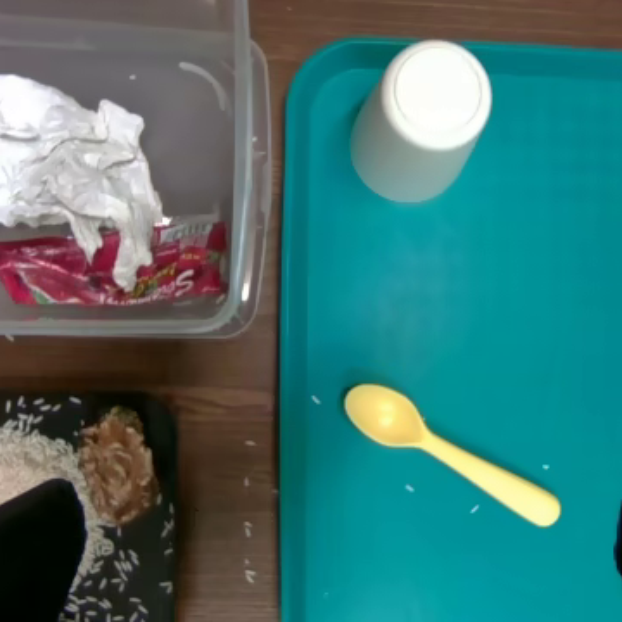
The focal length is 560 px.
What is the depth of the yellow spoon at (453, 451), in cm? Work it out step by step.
True span ≈ 15.6 cm
Endpoints: (346, 396), (558, 505)
Span in pixels = √((558 − 346)² + (505 − 396)²) = 238 px
Distance = focal length × true span ÷ span in pixels = 560 × 15.6 ÷ 238 = 36.7 cm
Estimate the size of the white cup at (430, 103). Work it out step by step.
True span ≈ 9.7 cm
Endpoints: (382, 194), (460, 48)
Span in pixels = √((460 − 382)² + (194 − 48)²) = 166 px
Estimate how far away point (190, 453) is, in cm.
35.3
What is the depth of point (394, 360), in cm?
36.3
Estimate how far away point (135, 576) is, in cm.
34.4
